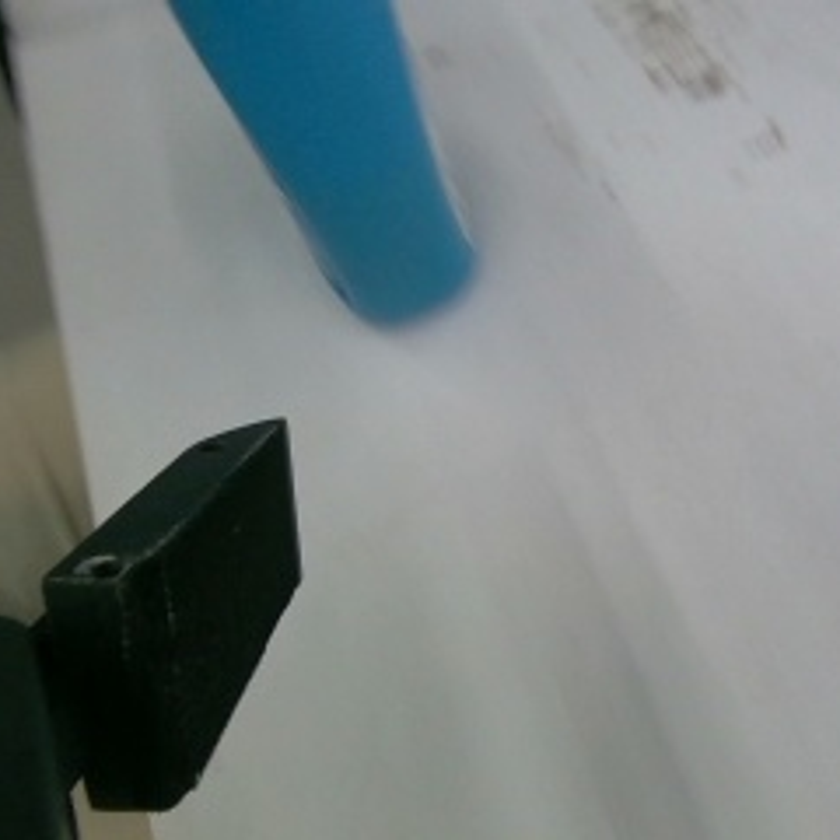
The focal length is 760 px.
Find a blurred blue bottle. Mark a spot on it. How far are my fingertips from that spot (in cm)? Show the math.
Where the fingertips would meet: at (573, 463), depth ≈ 11.2 cm
Blurred blue bottle: at (334, 141), depth ≈ 17.2 cm
Forward = object depth - fingertip depth = 17.2 - 11.2 = 6.0 cm
Right of the fingertips ≈ -4.9 cm
Down from the fingertips ≈ -7.0 cm
Total distance = √(forward² + right² + down²) = √(6.0² + (-4.9)² + (-7.0)²) = 10.4 cm
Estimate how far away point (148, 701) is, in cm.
6.8
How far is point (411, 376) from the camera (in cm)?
22.9
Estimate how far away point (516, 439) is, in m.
0.215
